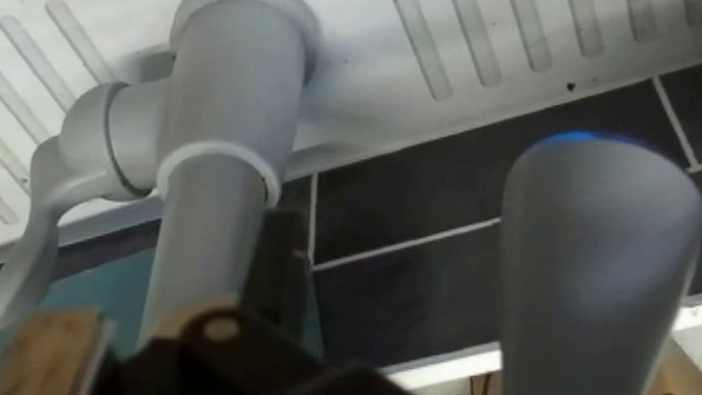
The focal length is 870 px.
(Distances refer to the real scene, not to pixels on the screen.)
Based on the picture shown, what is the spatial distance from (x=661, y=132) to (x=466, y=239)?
0.076 metres

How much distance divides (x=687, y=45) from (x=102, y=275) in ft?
0.718

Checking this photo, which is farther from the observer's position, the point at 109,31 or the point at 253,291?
the point at 109,31

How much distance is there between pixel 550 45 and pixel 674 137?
0.174 ft

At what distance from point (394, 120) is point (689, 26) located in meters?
0.111

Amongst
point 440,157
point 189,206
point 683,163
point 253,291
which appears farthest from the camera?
point 440,157

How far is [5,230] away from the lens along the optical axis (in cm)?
37.2

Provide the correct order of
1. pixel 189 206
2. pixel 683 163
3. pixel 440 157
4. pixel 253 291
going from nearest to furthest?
pixel 253 291 → pixel 189 206 → pixel 683 163 → pixel 440 157

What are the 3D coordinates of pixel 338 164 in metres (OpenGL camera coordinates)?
(-0.005, 0.013, -0.342)

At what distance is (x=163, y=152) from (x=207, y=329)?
5.51 inches

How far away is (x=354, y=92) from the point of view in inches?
12.47

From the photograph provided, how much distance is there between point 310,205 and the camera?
0.334 meters

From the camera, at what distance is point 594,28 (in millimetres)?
293

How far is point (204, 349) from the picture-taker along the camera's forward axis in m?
0.111

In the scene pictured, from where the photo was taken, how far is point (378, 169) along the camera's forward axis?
33.2 cm

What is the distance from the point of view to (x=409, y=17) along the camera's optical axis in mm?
293

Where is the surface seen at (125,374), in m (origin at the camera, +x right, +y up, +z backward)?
(-0.029, -0.023, -0.115)

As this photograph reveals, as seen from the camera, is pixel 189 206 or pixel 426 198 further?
pixel 426 198

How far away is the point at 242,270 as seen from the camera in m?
0.227

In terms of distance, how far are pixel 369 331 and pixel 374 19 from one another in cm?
10.5

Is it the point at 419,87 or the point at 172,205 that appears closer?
the point at 172,205

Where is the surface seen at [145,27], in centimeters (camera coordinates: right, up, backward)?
(-7.0, 5.9, -30.0)

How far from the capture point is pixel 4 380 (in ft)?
0.346
